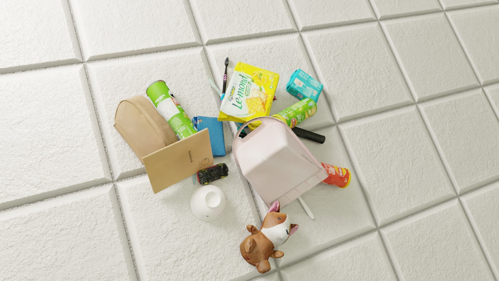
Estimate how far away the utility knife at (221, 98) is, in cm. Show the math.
Edge pixels: (208, 78), (245, 131)
Actual size parallel to the image plane ≈ 21.9 cm
Apparent size = √((245 - 208)² + (131 - 78)²) = 65 px
Focal length ≈ 360 px
Distance = focal length · actual size / apparent size = 360 · 21.9 / 65 = 121.3 cm
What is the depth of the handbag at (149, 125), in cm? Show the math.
Edge pixels: (122, 100), (159, 149)
Actual size parallel to the image plane ≈ 18.4 cm
Apparent size = √((159 - 122)² + (149 - 100)²) = 61 px
Distance = focal length · actual size / apparent size = 360 · 18.4 / 61 = 108.6 cm
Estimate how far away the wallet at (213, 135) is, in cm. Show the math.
Edge pixels: (213, 117), (213, 156)
Actual size parallel to the image plane ≈ 12.9 cm
Apparent size = 156 - 117 = 39 px
Distance = focal length · actual size / apparent size = 360 · 12.9 / 39 = 119.1 cm
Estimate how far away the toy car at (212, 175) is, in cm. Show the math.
Edge pixels: (197, 179), (228, 167)
Actual size parallel to the image plane ≈ 10.3 cm
Apparent size = √((228 - 197)² + (179 - 167)²) = 33 px
Distance = focal length · actual size / apparent size = 360 · 10.3 / 33 = 112.4 cm
